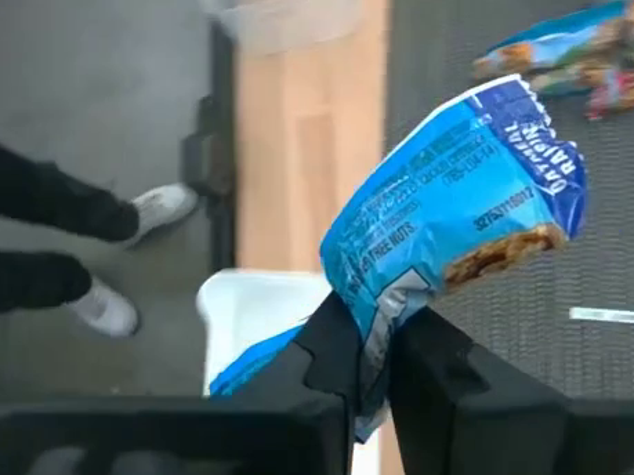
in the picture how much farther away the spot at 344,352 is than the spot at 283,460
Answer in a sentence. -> I'd say 3.5 centimetres.
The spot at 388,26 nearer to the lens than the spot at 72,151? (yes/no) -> Yes.
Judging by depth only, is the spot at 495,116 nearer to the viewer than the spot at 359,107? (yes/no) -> Yes.
